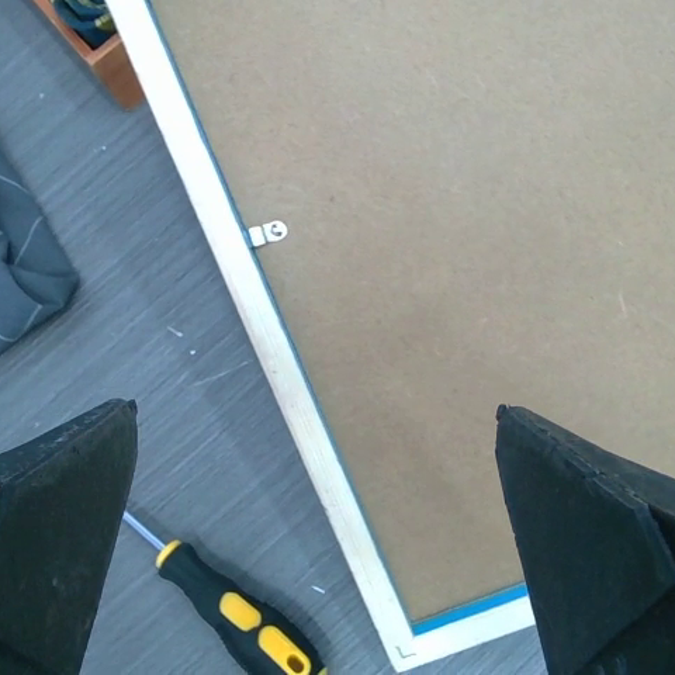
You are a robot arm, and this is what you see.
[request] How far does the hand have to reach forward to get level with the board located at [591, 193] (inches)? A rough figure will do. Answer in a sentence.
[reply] For the fingertips to be even with the board located at [591, 193], the arm must advance 5 inches.
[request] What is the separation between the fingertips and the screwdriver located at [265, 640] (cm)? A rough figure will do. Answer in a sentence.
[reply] The straight-line distance between the gripper tips and the screwdriver located at [265, 640] is 18 centimeters.
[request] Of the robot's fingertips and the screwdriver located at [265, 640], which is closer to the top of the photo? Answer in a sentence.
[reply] The robot's fingertips are nearer the top of the photo than the screwdriver located at [265, 640].
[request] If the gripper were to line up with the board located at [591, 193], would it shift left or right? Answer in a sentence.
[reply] Aligning the TCP with the board located at [591, 193] requires a shift to the right.
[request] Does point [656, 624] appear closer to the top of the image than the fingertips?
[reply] No.
